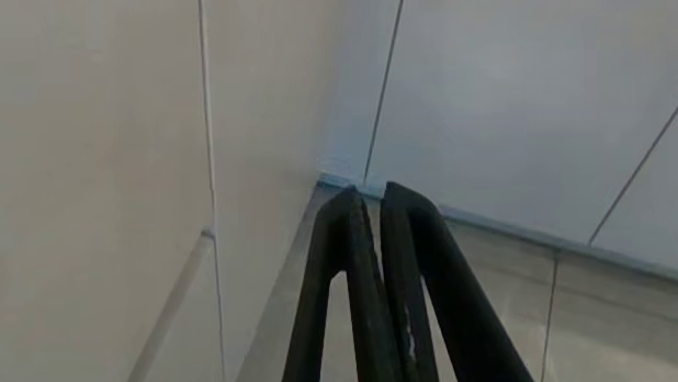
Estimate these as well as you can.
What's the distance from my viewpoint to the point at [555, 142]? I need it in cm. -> 88.1 cm
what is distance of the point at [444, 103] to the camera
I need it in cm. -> 88.7 cm
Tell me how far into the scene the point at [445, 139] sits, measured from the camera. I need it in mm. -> 931 mm
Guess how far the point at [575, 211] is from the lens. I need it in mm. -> 962 mm
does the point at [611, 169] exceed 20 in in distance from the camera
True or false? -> true
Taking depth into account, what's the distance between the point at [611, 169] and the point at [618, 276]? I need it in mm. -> 269 mm
